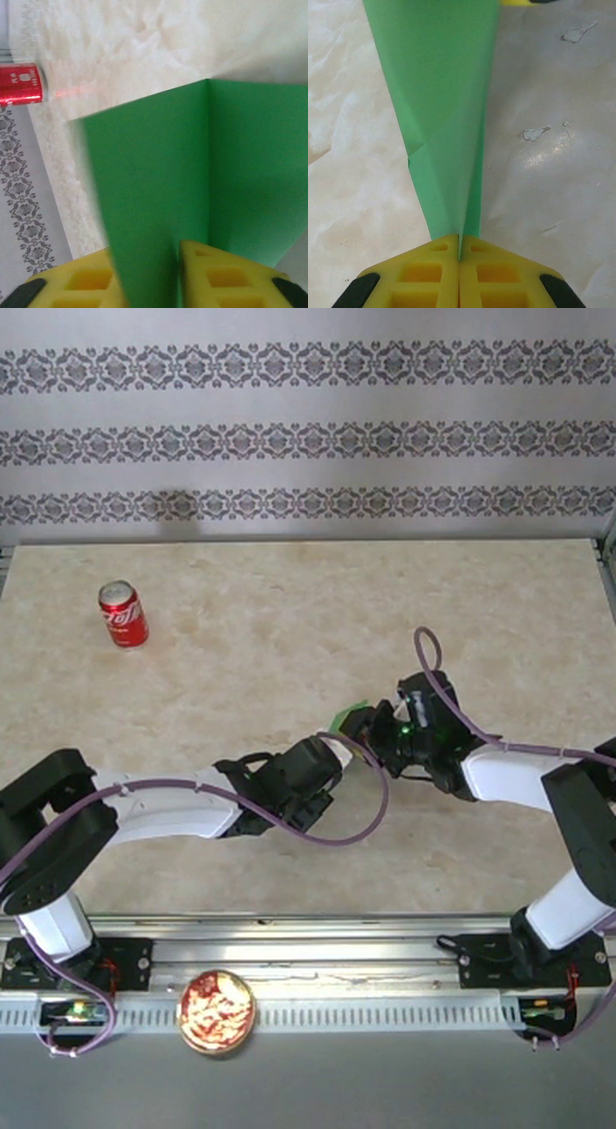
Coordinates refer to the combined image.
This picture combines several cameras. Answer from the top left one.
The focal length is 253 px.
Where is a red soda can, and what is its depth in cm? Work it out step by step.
Position in the image: (0, 84)
Opposite edges: (1, 64), (2, 106)
Apparent span = √((2 - 1)² + (106 - 64)²) = 42 px
Real span ≈ 6.5 cm
Depth = focal length · real span / apparent span = 253 · 6.5 / 42 = 39.2 cm
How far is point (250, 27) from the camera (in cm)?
10.2
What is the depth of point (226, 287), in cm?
6.0
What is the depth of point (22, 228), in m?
0.642
